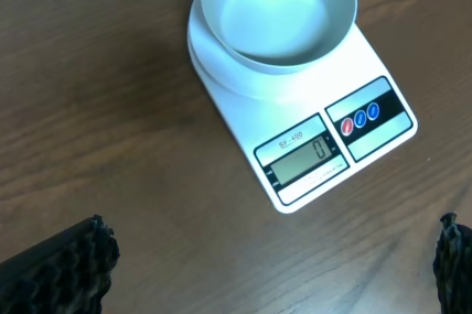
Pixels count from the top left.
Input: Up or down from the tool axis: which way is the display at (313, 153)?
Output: Shift down.
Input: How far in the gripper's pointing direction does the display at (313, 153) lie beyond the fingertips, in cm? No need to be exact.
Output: 19 centimeters from the fingertips.
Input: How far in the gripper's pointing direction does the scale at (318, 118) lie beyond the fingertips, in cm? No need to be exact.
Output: 21 centimeters from the fingertips.
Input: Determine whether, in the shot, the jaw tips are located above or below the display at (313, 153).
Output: In the shot, the jaw tips are below the display at (313, 153).
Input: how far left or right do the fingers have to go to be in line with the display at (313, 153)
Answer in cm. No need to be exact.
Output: Around 3 centimeters to the right.
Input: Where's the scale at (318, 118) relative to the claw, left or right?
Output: Looks like right.
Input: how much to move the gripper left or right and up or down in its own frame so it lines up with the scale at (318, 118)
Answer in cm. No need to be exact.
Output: It's 3 centimeters to the right and 7 centimeters down.
